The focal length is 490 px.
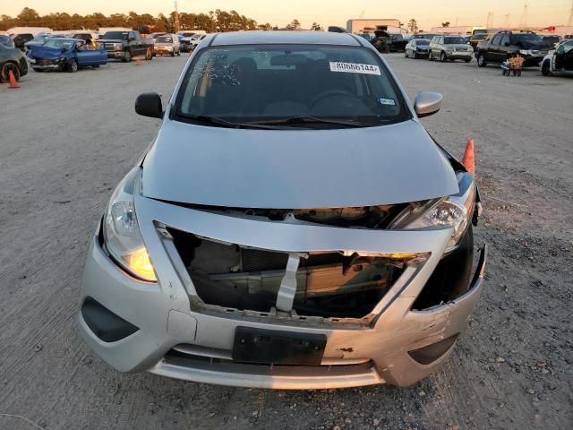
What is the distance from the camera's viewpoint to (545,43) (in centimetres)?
2255

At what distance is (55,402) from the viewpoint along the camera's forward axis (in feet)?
7.66

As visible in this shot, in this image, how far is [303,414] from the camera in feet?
7.55

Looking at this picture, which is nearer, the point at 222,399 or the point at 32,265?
the point at 222,399

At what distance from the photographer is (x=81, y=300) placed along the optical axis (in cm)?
234

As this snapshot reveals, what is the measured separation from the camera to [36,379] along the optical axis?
248 cm

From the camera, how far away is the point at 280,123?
3.13 metres

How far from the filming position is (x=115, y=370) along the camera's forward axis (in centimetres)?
243

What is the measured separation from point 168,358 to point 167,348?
66 millimetres

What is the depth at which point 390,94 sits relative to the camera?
141 inches

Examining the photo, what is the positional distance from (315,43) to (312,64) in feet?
1.02

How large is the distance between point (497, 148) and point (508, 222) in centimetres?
334

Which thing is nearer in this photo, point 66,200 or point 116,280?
point 116,280

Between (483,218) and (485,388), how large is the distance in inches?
96.1

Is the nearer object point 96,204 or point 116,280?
point 116,280

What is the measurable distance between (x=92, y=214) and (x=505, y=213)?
392 cm

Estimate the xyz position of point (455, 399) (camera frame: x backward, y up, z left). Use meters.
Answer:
(-2.40, -0.90, -0.83)

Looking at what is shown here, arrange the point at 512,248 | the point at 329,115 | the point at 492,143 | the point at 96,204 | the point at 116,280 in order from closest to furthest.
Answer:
1. the point at 116,280
2. the point at 329,115
3. the point at 512,248
4. the point at 96,204
5. the point at 492,143

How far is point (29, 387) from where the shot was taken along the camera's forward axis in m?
2.43

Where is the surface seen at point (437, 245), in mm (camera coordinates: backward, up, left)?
(-2102, -133, -648)

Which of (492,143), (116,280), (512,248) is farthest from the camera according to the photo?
(492,143)

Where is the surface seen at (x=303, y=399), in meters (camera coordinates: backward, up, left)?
(-2.39, -0.90, -0.09)

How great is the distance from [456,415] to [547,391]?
1.72 feet
